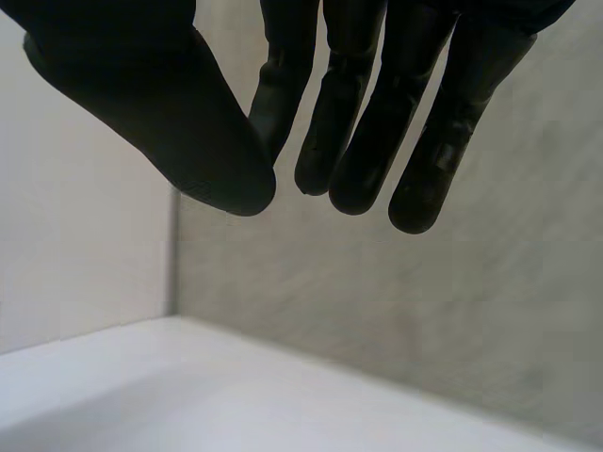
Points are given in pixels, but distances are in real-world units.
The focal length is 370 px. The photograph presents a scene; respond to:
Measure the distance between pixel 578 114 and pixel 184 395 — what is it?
25.23 inches

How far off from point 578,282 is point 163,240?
31.46 inches

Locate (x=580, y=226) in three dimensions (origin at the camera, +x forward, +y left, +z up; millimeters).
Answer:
(463, -356, -4)

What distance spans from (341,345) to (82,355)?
451mm

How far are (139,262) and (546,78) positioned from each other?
82.0 centimetres

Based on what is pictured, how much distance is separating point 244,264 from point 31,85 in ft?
1.66

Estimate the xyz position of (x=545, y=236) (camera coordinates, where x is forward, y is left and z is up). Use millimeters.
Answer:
(486, -327, -18)

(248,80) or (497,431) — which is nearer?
(497,431)

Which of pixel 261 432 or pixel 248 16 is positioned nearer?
pixel 261 432

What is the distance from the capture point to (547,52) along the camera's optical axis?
48.2 centimetres

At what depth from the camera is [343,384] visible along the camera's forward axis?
1.915ft

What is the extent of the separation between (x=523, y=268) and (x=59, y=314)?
0.79 m

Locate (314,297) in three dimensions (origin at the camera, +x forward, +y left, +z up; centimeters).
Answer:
(70.4, -3.0, -14.1)

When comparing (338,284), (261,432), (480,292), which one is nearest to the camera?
(261,432)

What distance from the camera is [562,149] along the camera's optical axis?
474mm

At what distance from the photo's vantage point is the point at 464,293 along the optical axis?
0.55 m

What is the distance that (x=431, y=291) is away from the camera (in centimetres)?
57.4

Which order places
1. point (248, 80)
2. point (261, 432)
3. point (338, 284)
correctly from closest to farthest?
point (261, 432), point (338, 284), point (248, 80)

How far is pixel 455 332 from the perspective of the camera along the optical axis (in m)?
0.55

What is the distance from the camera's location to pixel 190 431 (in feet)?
1.42

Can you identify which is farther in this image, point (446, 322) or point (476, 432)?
point (446, 322)

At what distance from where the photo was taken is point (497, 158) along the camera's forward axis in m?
0.52

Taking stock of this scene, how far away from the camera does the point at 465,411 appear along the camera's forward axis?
520mm
